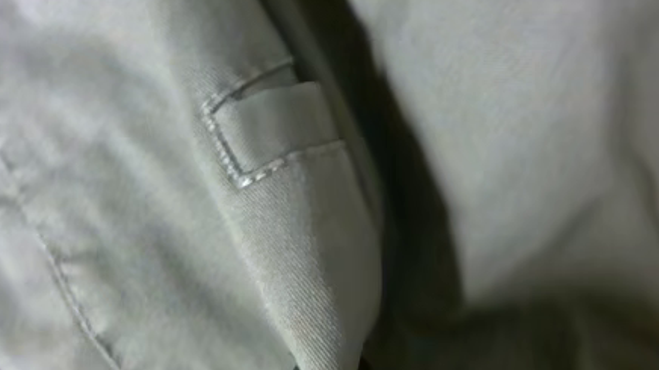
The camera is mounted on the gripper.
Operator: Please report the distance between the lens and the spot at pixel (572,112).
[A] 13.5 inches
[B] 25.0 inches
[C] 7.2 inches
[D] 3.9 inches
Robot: [D]
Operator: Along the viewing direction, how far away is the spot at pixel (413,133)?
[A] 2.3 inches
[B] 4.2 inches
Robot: [B]
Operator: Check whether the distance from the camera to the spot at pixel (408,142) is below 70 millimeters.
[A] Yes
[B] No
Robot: [B]
